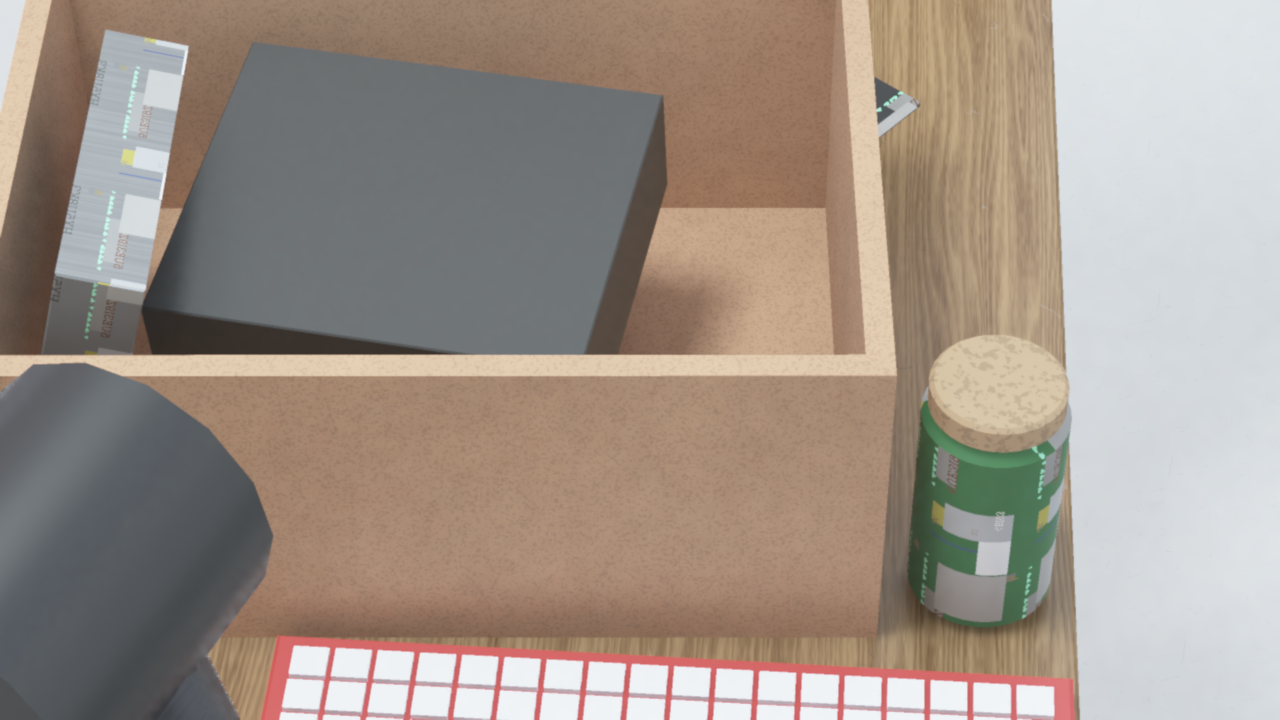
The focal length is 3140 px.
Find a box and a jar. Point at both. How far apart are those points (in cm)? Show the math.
Box: pixel (411, 214), depth ≈ 143.2 cm
Jar: pixel (988, 480), depth ≈ 135.9 cm
Offset in the image plane ≈ 28.1 cm
Depth offset = 143.2 - 135.9 = 7.3 cm
Straight-line distance = sqrt(offset in the image plane^2 + depth offset^2) = sqrt(28.1^2 + 7.3^2) = 29.0 cm
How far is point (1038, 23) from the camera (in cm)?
174.4
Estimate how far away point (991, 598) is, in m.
1.413
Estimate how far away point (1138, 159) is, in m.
2.950
